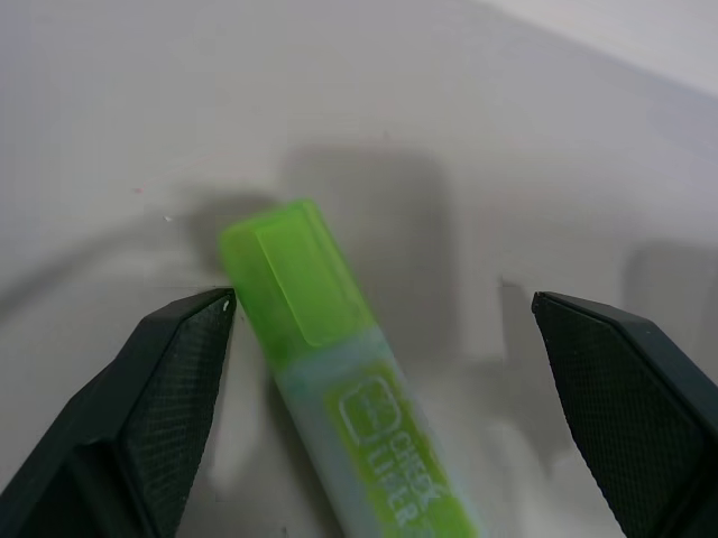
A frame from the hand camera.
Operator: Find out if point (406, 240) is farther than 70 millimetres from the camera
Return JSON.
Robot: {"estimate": true}
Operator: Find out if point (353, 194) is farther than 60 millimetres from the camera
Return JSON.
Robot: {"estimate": true}
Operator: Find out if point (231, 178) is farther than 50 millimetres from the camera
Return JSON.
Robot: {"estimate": true}
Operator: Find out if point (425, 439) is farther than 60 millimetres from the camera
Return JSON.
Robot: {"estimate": true}
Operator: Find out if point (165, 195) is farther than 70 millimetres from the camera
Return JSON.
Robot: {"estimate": true}
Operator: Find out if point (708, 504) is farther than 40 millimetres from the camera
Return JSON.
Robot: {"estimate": true}
